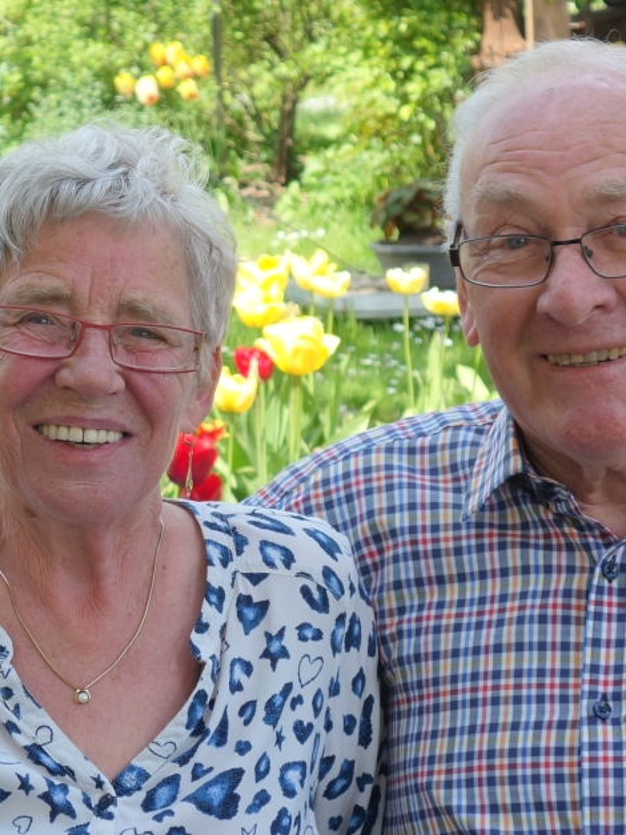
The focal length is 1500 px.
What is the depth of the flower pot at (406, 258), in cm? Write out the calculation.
Endpoints: (370, 246), (455, 289)
True size ≈ 41.7 cm
Apparent size = √((455 − 370)² + (289 − 246)²) = 95 px
Depth = focal length × true size / apparent size = 1500 × 41.7 / 95 = 658.4 cm
